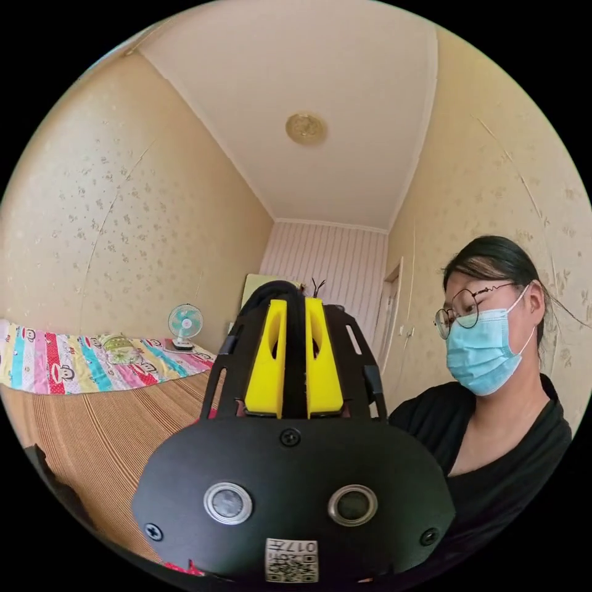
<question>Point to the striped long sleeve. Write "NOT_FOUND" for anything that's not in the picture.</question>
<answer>NOT_FOUND</answer>
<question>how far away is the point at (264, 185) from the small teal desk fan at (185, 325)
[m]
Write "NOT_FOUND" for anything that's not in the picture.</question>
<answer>I get 2.56 m.</answer>
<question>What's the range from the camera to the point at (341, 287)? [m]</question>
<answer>The depth is 3.01 m.</answer>
